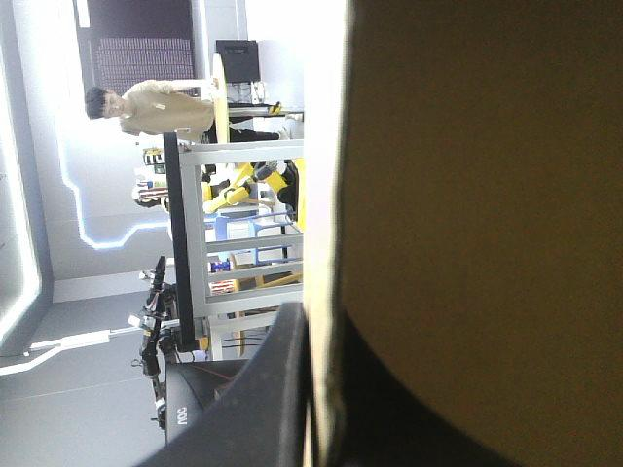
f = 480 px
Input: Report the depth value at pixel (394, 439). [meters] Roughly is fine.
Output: 0.06 m
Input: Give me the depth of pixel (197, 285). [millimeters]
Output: 1530 mm
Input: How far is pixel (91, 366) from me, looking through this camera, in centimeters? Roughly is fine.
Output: 370 cm
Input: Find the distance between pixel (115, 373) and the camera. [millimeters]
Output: 3647 mm
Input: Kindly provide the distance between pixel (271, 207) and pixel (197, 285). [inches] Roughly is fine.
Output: 82 in
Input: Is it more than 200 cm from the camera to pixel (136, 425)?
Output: yes
